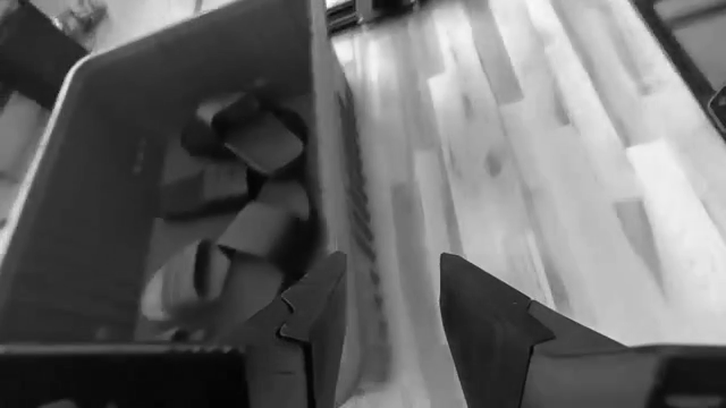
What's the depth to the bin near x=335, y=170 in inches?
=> approximately 14.2 inches
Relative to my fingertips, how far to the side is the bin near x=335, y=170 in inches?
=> left by 1.6 inches
